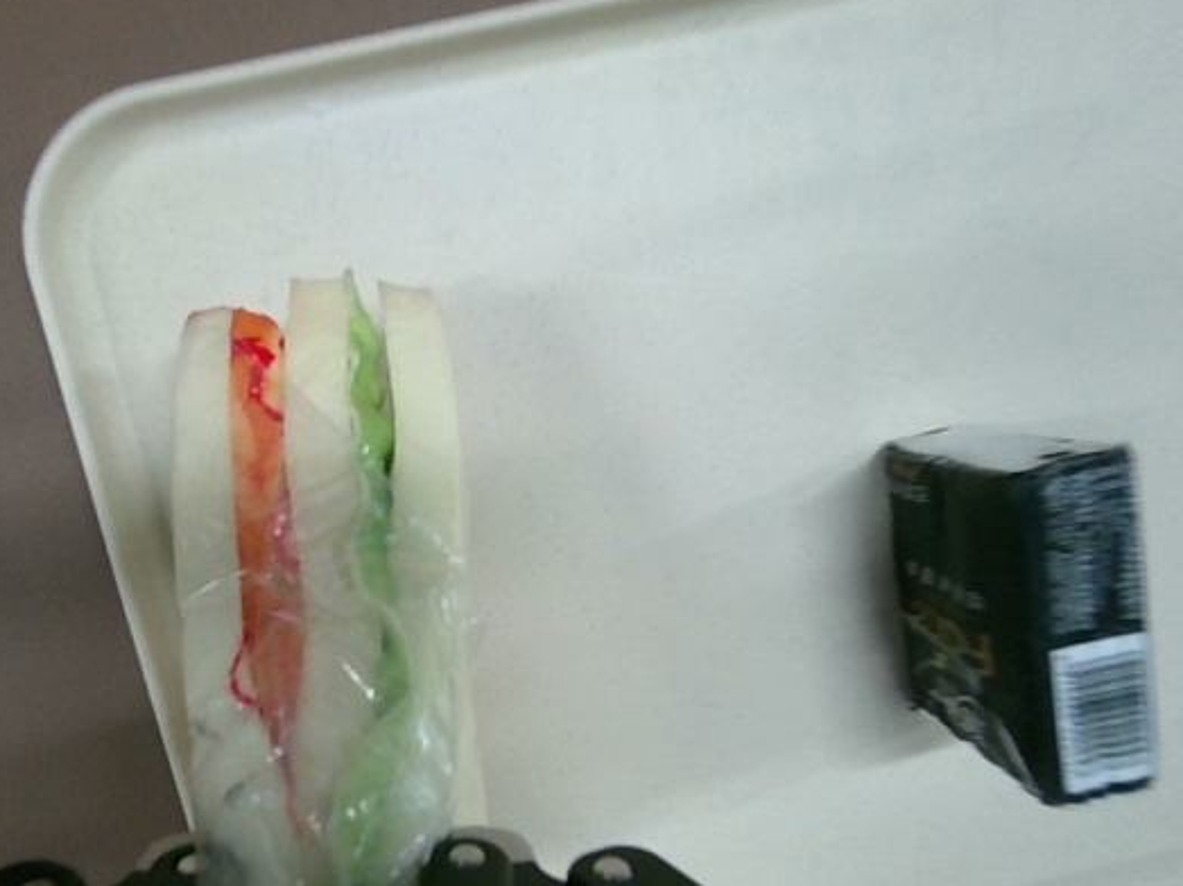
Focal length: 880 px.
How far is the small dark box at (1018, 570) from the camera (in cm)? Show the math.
Physical size ≈ 7.9 cm
Edge pixels: (1007, 435), (1039, 798)
Apparent size = √((1039 − 1007)² + (798 − 435)²) = 364 px
Distance from the camera = focal length × physical size / apparent size = 880 × 7.9 / 364 = 19.1 cm
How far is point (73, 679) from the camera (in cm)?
22.2
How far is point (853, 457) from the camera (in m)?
0.22
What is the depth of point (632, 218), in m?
0.21
